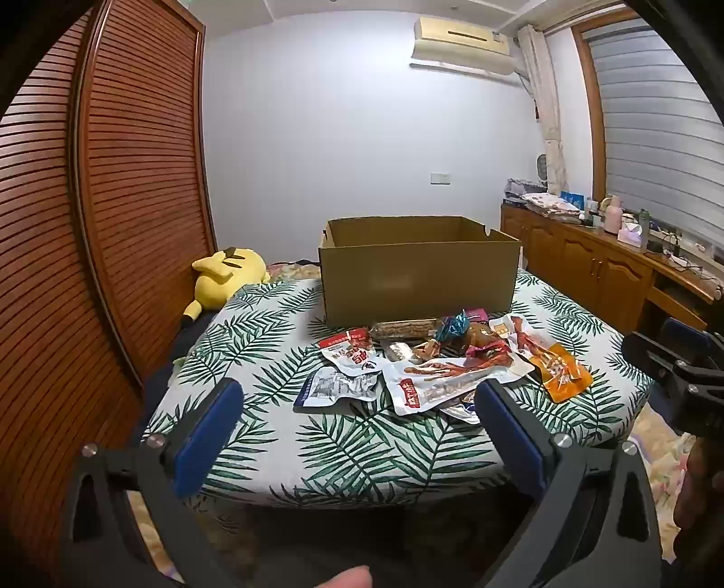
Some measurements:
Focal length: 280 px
Q: For this image, is the camera closer to the spot at pixel (280, 164) or not, when compared with the spot at pixel (292, 282)? Answer yes or no.
A: no
Q: Which is further into the scene, the spot at pixel (381, 418) or the spot at pixel (572, 211)?
A: the spot at pixel (572, 211)
Q: distance the spot at pixel (376, 198) and the spot at pixel (572, 211)
(in cm) Roughly is fine. Say it as you would aloud.
A: one hundred forty-nine centimetres
